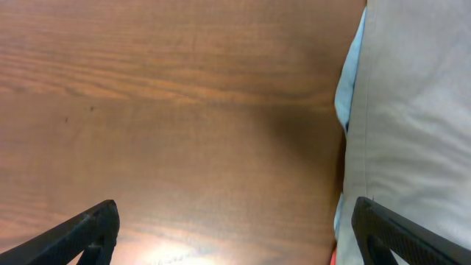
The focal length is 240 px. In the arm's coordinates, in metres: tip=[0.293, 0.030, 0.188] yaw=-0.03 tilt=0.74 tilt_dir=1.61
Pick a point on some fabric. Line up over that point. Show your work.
Fabric: at (408, 165)
Going straight down, the gripper lands at: (244, 211)
Error right in the image ≈ 0.189 m
Error up in the image ≈ 0.051 m
Image right, in the arm's axes = (cos(yaw), sin(yaw)) = (cos(-0.03), sin(-0.03)) = (1.000, -0.030)
Image up, in the arm's axes = (-sin(yaw), cos(yaw)) = (0.030, 1.000)
Move = error right × image right + error up × image up = 0.189 × (1.000, -0.030) + 0.051 × (0.030, 1.000) = (0.191, 0.045) m
Goal = tip + move = (0.293, 0.030) + (0.191, 0.045) = (0.484, 0.075) m
Length of the move = √(0.191² + 0.045²) = 0.196 m
Already lined up (within 0.02 m)? 0.196 ≥ 0.02, so no
